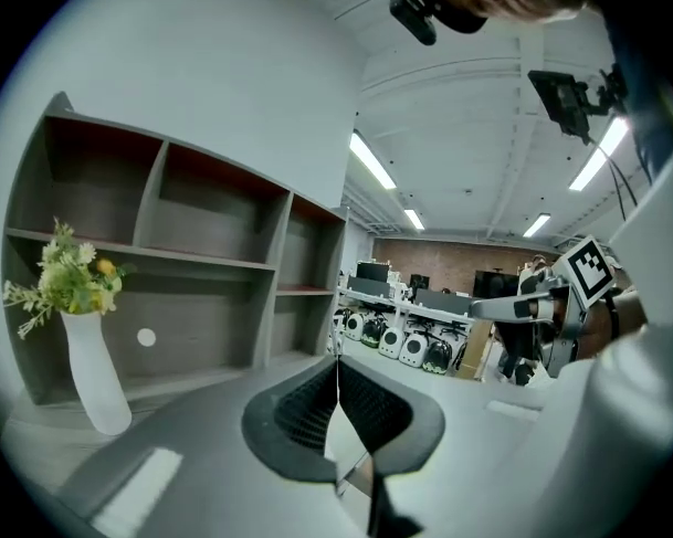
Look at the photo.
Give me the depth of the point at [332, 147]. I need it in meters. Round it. 0.65 m
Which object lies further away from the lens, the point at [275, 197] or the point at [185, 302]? The point at [275, 197]
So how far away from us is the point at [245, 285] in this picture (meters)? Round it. 0.45 m
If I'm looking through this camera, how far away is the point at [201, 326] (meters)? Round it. 0.36 m
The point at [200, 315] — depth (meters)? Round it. 0.35 m
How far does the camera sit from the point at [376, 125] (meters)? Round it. 1.60 m
